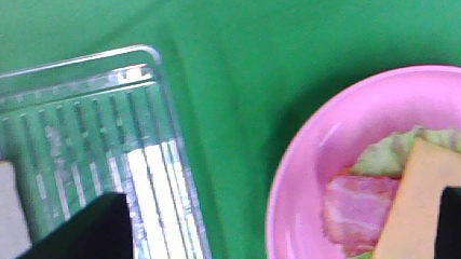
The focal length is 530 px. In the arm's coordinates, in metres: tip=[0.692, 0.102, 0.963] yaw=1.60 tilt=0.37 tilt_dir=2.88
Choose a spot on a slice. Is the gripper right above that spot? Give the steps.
Slice: pixel (404, 254)
Spot straight below the gripper: (237, 133)
Offset right in the image ≈ 0.102 m
Offset up in the image ≈ -0.070 m
Image right, in the arm's axes = (cos(yaw), sin(yaw)) = (cos(1.60), sin(1.60)) = (-0.029, 1.000)
Image up, in the arm's axes = (-sin(yaw), cos(yaw)) = (-1.000, -0.029)
Move = offset right * image right + offset up * image up = 0.102 * (-0.029, 1.000) + (-0.070) * (-1.000, -0.029) = (0.067, 0.104) m
New position = tip + move = (0.692, 0.102) + (0.067, 0.104) = (0.759, 0.206) m
Distance to move = sqrt(0.067^2 + 0.104^2) = 0.124 m
Lined up (within 0.02 m)? 0.124 >= 0.02, so no
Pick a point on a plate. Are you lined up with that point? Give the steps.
Plate: pixel (434, 97)
Spot straight below the gripper: (237, 133)
Offset right in the image ≈ 0.129 m
Offset up in the image ≈ 0.025 m
Image right, in the arm's axes = (cos(yaw), sin(yaw)) = (cos(1.60), sin(1.60)) = (-0.029, 1.000)
Image up, in the arm's axes = (-sin(yaw), cos(yaw)) = (-1.000, -0.029)
Move = offset right * image right + offset up * image up = 0.129 * (-0.029, 1.000) + 0.025 * (-1.000, -0.029) = (-0.029, 0.128) m
New position = tip + move = (0.692, 0.102) + (-0.029, 0.128) = (0.663, 0.230) m
Distance to move = sqrt((-0.029)^2 + 0.128^2) = 0.131 m
Lined up (within 0.02 m)? 0.131 >= 0.02, so no
